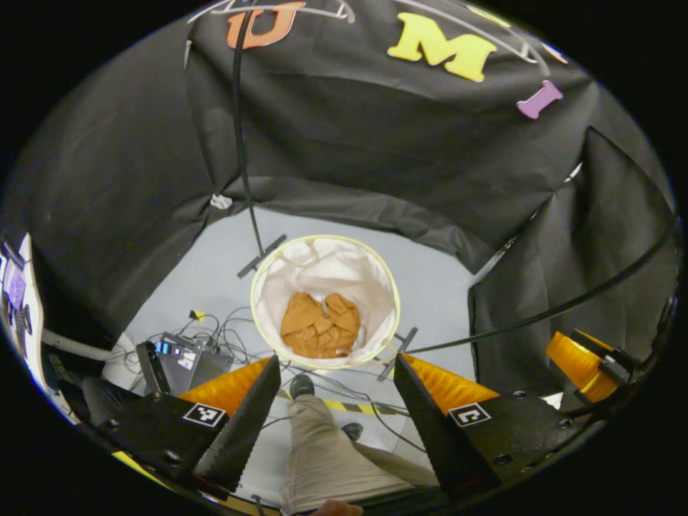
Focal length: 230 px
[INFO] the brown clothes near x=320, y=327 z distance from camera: 792 mm
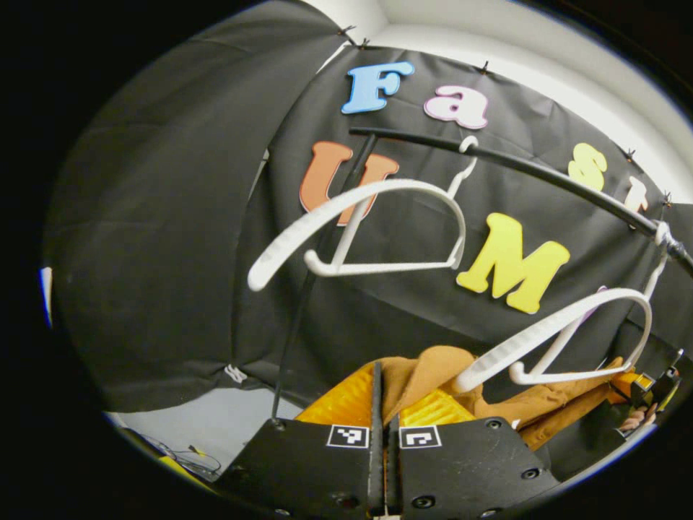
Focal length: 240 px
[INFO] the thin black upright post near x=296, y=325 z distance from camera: 371 mm
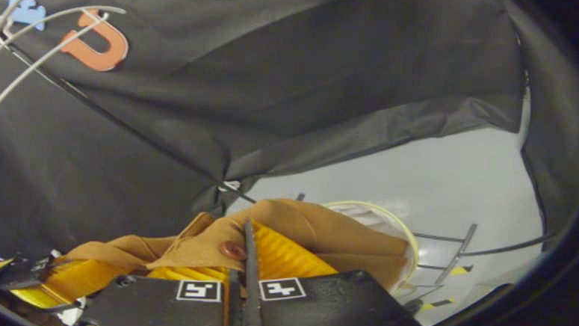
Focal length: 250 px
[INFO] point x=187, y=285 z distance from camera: 72 mm
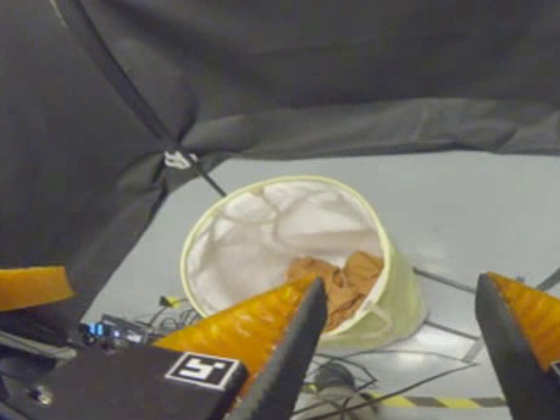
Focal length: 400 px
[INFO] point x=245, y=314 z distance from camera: 139 mm
